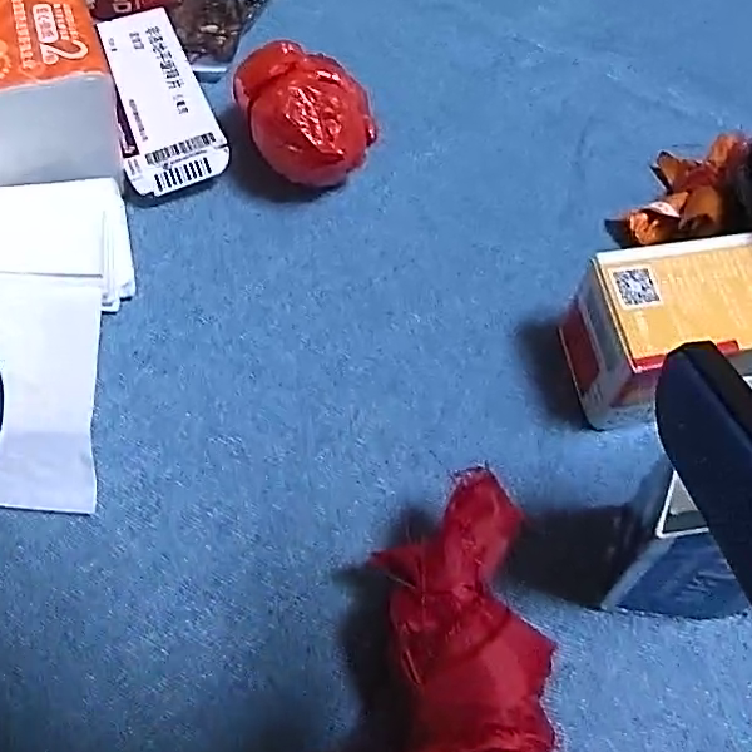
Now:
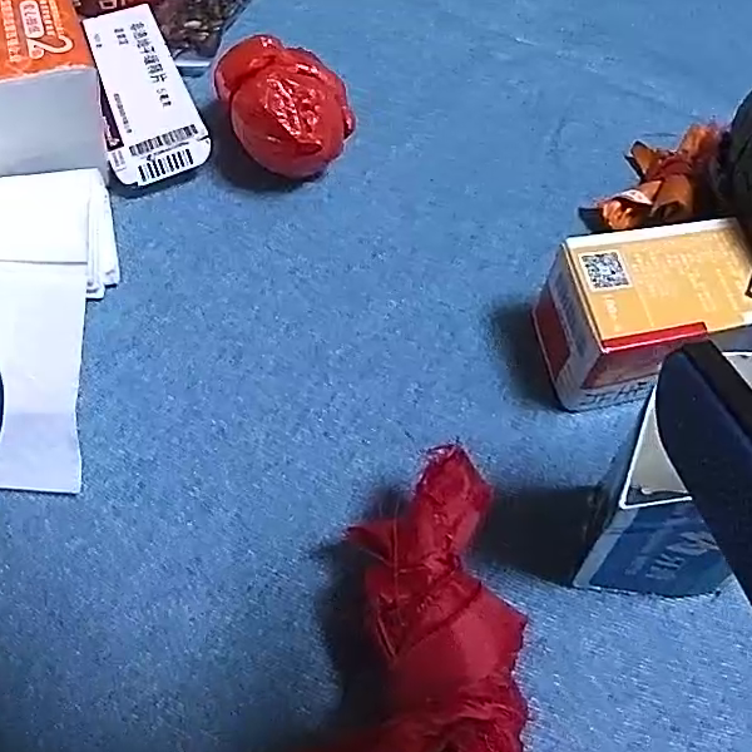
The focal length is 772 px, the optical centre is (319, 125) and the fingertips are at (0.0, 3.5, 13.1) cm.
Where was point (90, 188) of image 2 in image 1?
[106, 198]
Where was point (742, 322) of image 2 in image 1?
out of view
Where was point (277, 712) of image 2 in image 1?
[299, 739]
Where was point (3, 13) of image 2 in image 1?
[15, 16]
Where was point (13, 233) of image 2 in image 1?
[25, 245]
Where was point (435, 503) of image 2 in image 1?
[463, 528]
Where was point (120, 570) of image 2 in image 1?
[137, 593]
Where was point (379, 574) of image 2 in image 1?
[405, 601]
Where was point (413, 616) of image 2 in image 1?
[440, 645]
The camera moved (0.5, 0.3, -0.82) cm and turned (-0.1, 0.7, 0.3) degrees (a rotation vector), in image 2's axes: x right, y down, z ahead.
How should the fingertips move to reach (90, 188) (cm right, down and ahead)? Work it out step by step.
Match in image 1: (106, 198)
Lens distortion: small
Without the rotation = (106, 198) rotated by (0.1, -0.7, -0.3) degrees = (96, 198)
Disparity in y = 198 - 188 = 10 px
Pixels from centre = 198 - 125 = 73 px
Depth = (focal length * move down - pixels from centre * move ahead) / disparity = (772 * 0.3 - 73 * (-0.82)) / 10 = (231.6 - (-59.86)) / 10 = 291.46 / 10 = 29.1 cm
Right of the camera: about -8.9 cm
Down from the camera: about 2.5 cm
From the fingertips = (right, down, depth) - fingertips = (-8.9, 2.5, 29.1) - (0.0, 3.5, 13.1) = (-8.9, -1.0, 16.0) cm
Between the fingers? no
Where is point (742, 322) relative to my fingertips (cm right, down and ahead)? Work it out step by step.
Match in image 1: out of view, so can't triangulate
Depth by eye: about 22.3 cm
Right of the camera: about 14.1 cm
Down from the camera: about 6.6 cm
From the fingertips = (right, down, depth) - fingertips = (14.1, 6.6, 22.3) - (0.0, 3.5, 13.1) = (14.1, 3.1, 9.2) cm
Between the fingers? no
